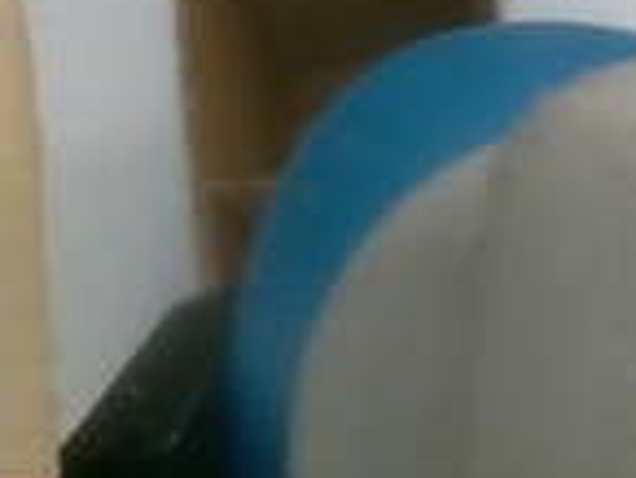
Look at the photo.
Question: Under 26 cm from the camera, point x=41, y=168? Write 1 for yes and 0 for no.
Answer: 0

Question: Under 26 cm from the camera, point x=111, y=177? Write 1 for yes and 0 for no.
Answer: 0

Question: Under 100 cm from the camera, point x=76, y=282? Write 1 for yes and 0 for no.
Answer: 1

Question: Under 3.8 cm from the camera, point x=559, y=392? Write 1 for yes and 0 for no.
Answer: 0

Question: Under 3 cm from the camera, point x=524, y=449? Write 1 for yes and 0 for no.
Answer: 0

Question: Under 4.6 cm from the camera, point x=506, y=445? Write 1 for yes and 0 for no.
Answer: 0

